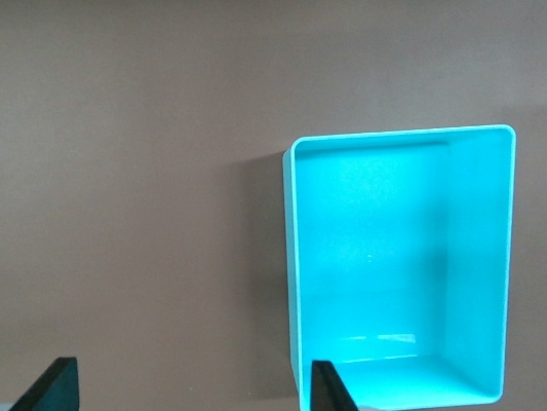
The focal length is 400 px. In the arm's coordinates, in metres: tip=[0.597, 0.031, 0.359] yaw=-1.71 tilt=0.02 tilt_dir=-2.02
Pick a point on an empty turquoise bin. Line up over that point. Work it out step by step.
Empty turquoise bin: pixel (396, 232)
Where the gripper would land: (208, 236)
Gap right in the image: about 0.252 m
Gap up in the image: about 0.003 m
Image right, in the arm's axes = (cos(yaw), sin(yaw)) = (cos(-1.71), sin(-1.71)) = (-0.139, -0.990)
Image up, in the arm's axes = (-sin(yaw), cos(yaw)) = (0.990, -0.139)
Move = gap right * image right + gap up * image up = 0.252 * (-0.139, -0.990) + 0.003 * (0.990, -0.139) = (-0.032, -0.250) m
New position = tip + move = (0.597, 0.031) + (-0.032, -0.250) = (0.565, -0.219) m
Length of the move = sqrt((-0.032)^2 + (-0.250)^2) = 0.252 m
Lined up already (within 0.02 m)? 0.252 >= 0.02, so no
